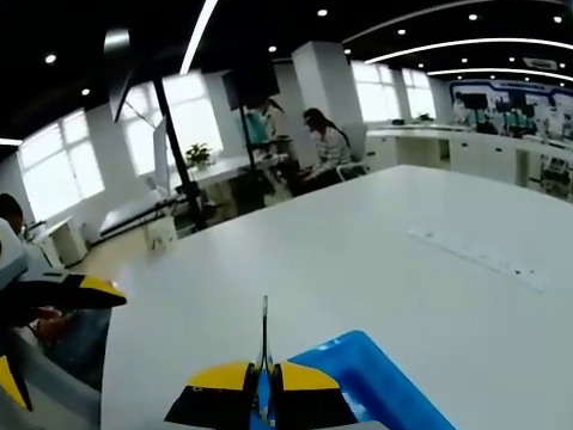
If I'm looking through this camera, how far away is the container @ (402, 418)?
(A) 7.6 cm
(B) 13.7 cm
(B)
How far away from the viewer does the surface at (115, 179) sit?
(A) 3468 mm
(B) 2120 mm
(A)
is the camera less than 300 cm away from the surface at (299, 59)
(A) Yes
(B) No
(B)
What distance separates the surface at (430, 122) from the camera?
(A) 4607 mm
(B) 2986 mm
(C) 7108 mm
(A)
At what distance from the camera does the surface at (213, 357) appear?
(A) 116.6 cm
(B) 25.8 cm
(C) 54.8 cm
(B)
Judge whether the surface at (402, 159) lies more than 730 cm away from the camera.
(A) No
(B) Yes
(A)
